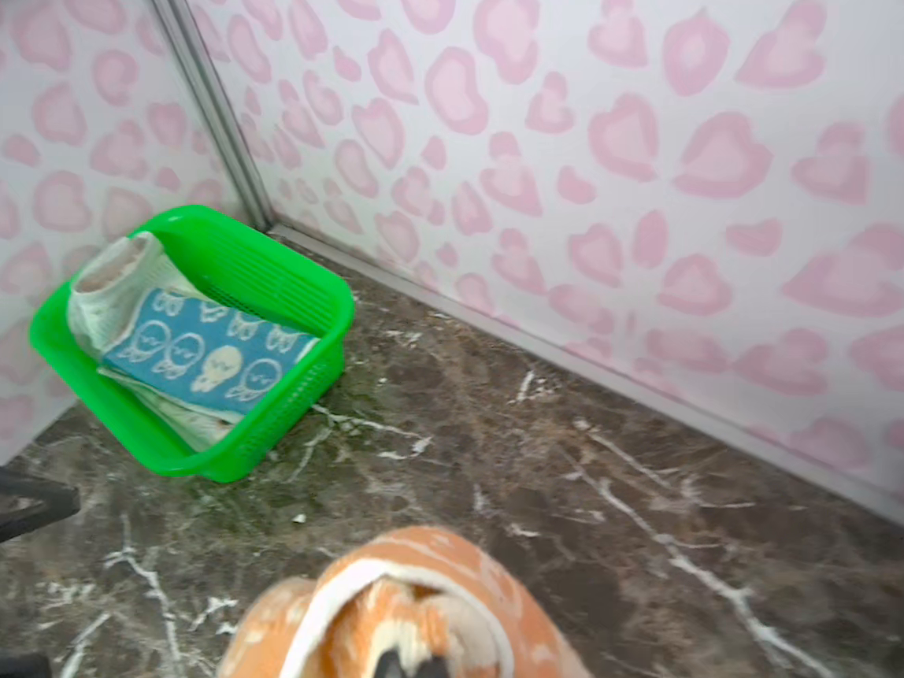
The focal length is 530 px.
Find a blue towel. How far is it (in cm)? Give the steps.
Position in the image: (203, 351)
Opposite edges: (189, 407), (225, 305)
Apparent span = sqrt((225 - 189)**2 + (407 - 305)**2) = 108 px
Real span ~ 12.8 cm
Distance from the camera = focal length * real span / apparent span = 530 * 12.8 / 108 = 62.8 cm
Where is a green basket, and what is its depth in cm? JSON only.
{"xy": [235, 263], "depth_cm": 72.4}
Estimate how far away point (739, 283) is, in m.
0.43
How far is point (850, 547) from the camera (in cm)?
42.9
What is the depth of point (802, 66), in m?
0.31
